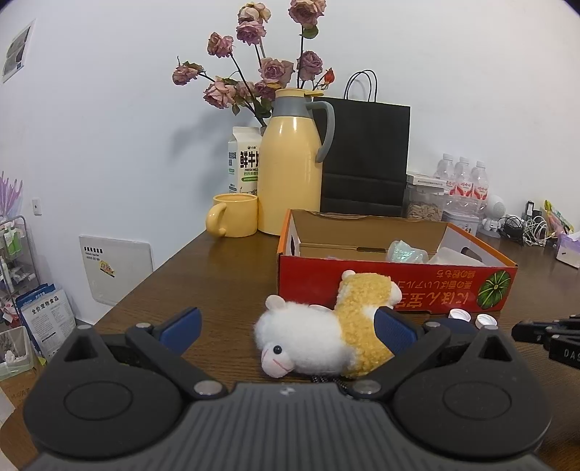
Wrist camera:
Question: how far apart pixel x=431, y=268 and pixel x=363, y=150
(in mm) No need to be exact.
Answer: 444

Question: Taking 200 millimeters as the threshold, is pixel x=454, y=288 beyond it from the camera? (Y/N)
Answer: Y.

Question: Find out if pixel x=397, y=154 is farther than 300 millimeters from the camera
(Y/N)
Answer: Y.

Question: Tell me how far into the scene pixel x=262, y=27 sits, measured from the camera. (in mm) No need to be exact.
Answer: 436

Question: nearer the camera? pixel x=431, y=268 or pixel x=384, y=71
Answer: pixel x=431, y=268

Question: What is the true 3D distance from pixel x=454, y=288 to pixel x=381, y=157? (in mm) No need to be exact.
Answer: 439

